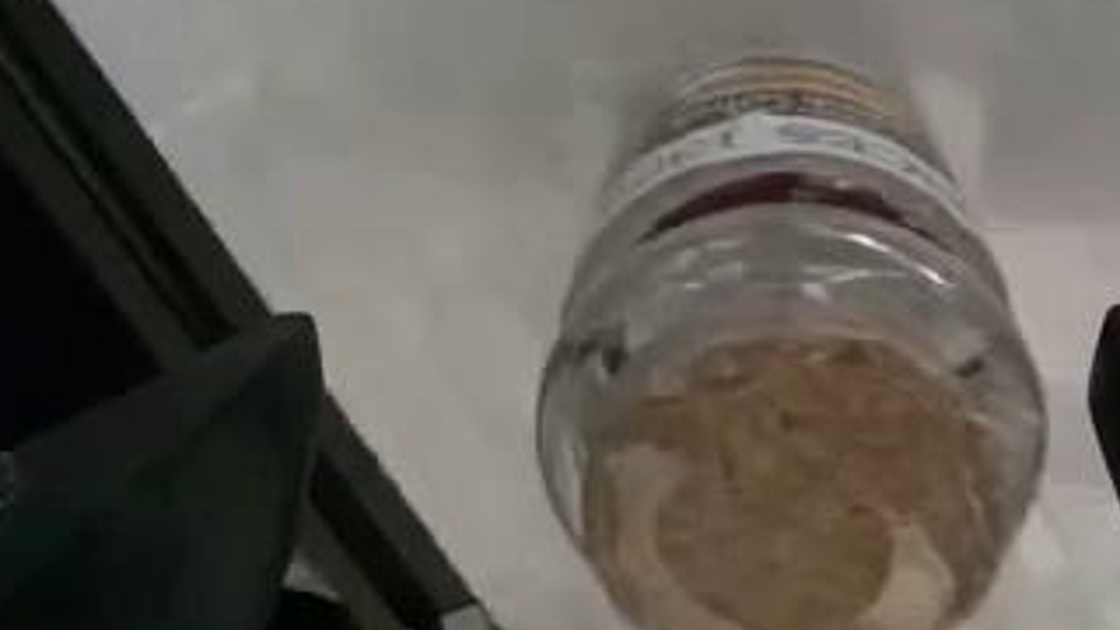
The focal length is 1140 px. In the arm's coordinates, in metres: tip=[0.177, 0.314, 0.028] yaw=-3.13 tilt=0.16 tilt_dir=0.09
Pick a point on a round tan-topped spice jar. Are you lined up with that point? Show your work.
Round tan-topped spice jar: pixel (789, 411)
Spot straight below the gripper: (730, 371)
Gap right in the image ≈ 0.006 m
Gap up in the image ≈ 0.013 m (measured parallel to the ground, though from here the point appears below the landing spot)
Image right, in the arm's axes = (cos(yaw), sin(yaw)) = (cos(-3.13), sin(-3.13)) = (-1.000, -0.012)
Image up, in the arm's axes = (-sin(yaw), cos(yaw)) = (0.012, -1.000)
Move = gap right × image right + gap up × image up = 0.006 × (-1.000, -0.012) + 0.013 × (0.012, -1.000) = (-0.006, -0.013) m
Target = tip + move = (0.177, 0.314) + (-0.006, -0.013) = (0.171, 0.301) m
Distance to move = √((-0.006)² + (-0.013)²) = 0.014 m
Lined up (within 0.02 m)? 0.014 < 0.02, so yes
